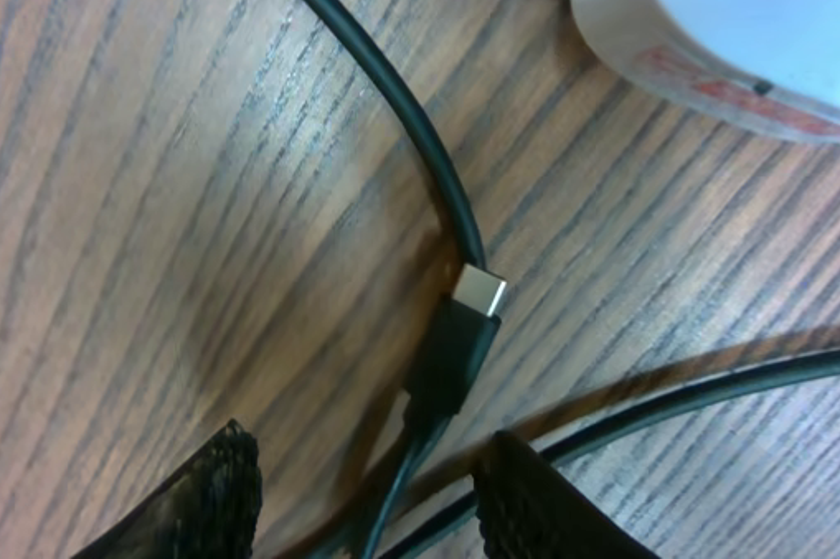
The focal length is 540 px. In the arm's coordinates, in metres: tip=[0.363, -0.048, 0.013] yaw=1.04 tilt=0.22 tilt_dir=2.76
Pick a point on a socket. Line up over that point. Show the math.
Socket: at (748, 48)
Going straight down, the gripper lands at: (382, 397)
Gap right in the image ≈ 0.037 m
Gap up in the image ≈ 0.063 m
Image right, in the arm's axes = (cos(yaw), sin(yaw)) = (cos(1.04), sin(1.04)) = (0.506, 0.862)
Image up, in the arm's axes = (-sin(yaw), cos(yaw)) = (-0.862, 0.506)
Move = gap right × image right + gap up × image up = 0.037 × (0.506, 0.862) + 0.063 × (-0.862, 0.506) = (-0.036, 0.064) m
Target = tip + move = (0.363, -0.048) + (-0.036, 0.064) = (0.327, 0.016) m
Distance to move = √((-0.036)² + 0.064²) = 0.073 m
Lined up before the move (within 0.02 m)? 0.073 ≥ 0.02, so no
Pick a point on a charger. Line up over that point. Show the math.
Charger: at (456, 342)
Going straight down, the gripper lands at: (382, 397)
Gap right in the image ≈ 0.014 m
Gap up in the image ≈ 0.018 m
Image right, in the arm's axes = (cos(yaw), sin(yaw)) = (cos(1.04), sin(1.04)) = (0.506, 0.862)
Image up, in the arm's axes = (-sin(yaw), cos(yaw)) = (-0.862, 0.506)
Move = gap right × image right + gap up × image up = 0.014 × (0.506, 0.862) + 0.018 × (-0.862, 0.506) = (-0.008, 0.021) m
Target = tip + move = (0.363, -0.048) + (-0.008, 0.021) = (0.355, -0.027) m
Distance to move = √((-0.008)² + 0.021²) = 0.022 m
Lined up before the move (within 0.02 m)? 0.022 ≥ 0.02, so no
